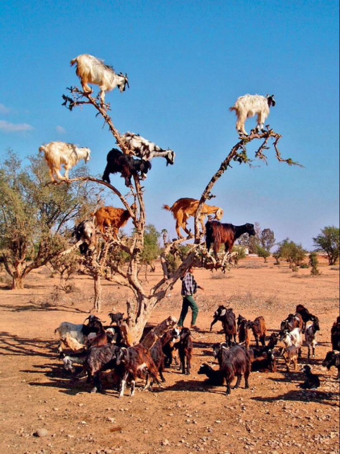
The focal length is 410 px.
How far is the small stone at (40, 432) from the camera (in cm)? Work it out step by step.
Edge pixels: (33, 433), (47, 433)
Real size ~ 15.6 cm
Size in the image = 47 - 33 = 14 px
Depth = focal length * real size / size in the image = 410 * 15.6 / 14 = 456.9 cm
